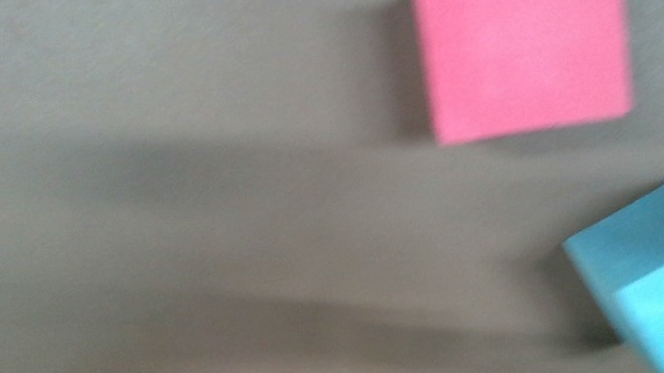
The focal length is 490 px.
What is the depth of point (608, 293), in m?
0.191
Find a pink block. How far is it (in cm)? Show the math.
Position in the image: (520, 12)
Opposite edges: (421, 44), (625, 12)
Size in the image = √((625 − 421)² + (44 − 12)²) = 206 px
Physical size ≈ 6.1 cm
Depth = focal length × physical size ÷ size in the image = 490 × 6.1 ÷ 206 = 14.5 cm
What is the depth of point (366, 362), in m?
0.247
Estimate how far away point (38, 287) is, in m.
0.254
